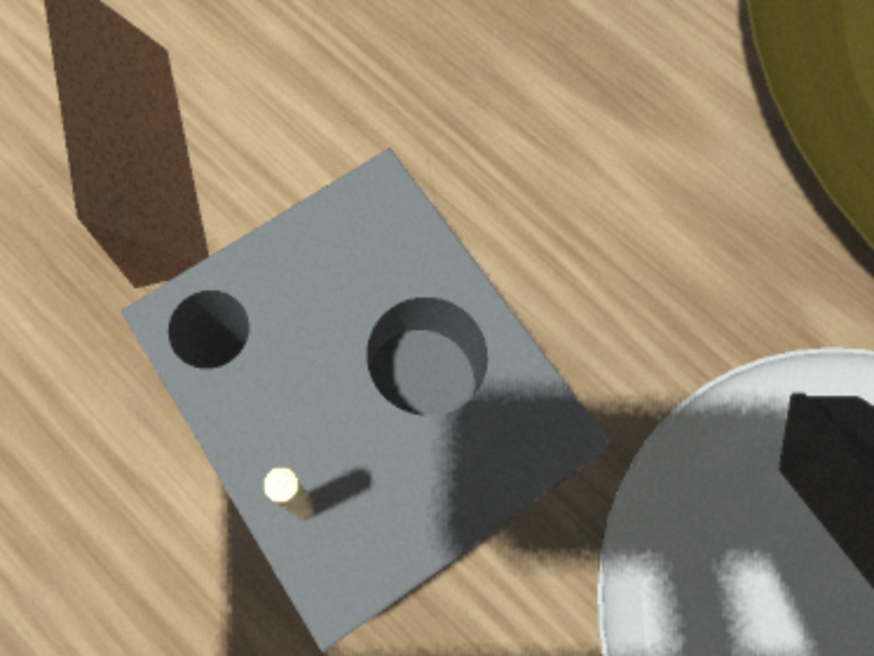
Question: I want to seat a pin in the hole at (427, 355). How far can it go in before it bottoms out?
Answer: 2.8 cm

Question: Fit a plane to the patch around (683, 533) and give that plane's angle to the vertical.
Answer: 90°

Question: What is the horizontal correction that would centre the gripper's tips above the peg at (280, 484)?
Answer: 1.3 cm

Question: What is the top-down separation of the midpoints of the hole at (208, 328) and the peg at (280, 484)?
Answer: 4.2 cm

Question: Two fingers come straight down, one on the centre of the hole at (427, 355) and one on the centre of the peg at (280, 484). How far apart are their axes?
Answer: 4.0 cm

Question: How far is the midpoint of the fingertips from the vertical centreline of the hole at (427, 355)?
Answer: 3.0 cm

